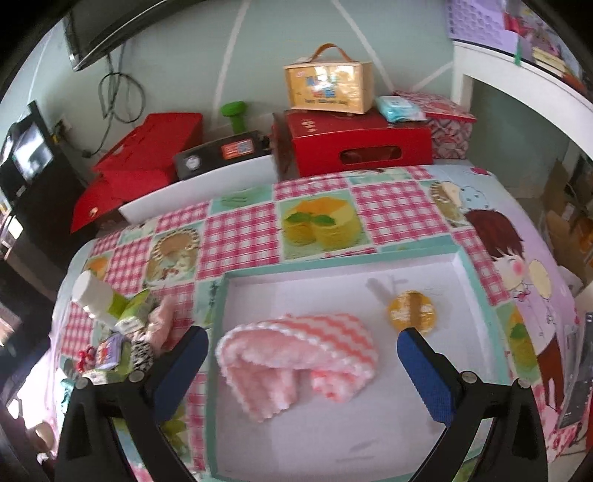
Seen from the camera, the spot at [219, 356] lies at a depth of 0.176 m.
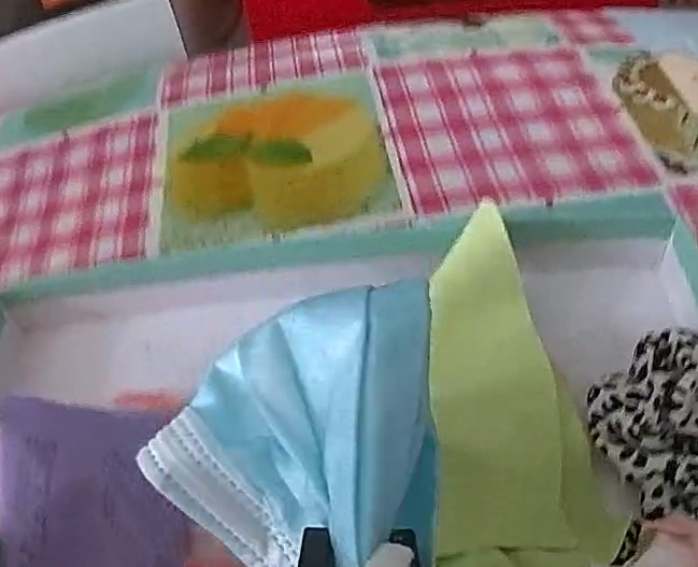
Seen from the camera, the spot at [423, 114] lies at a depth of 0.338 m.
